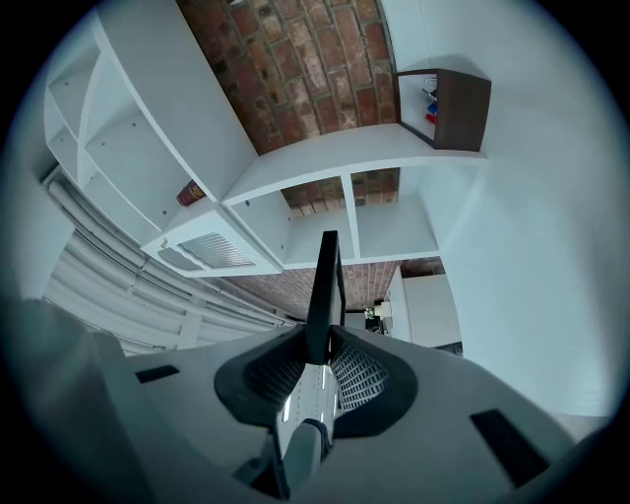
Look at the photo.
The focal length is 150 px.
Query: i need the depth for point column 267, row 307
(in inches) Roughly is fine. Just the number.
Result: 94
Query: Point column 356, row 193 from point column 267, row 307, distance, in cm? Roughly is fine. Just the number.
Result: 240
